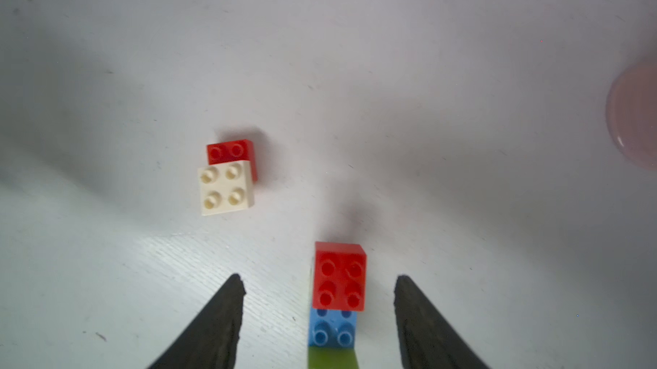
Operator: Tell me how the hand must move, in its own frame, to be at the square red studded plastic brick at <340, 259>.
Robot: Right 1.6 centimetres, then down 3.2 centimetres, then forward 4.2 centimetres
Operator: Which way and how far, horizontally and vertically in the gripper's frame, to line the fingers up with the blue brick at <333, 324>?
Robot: Right 1.3 centimetres, then down 8.0 centimetres
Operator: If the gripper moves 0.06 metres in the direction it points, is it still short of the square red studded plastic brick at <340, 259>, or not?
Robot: No
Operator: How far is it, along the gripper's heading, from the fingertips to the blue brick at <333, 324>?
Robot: Roughly 3.4 centimetres
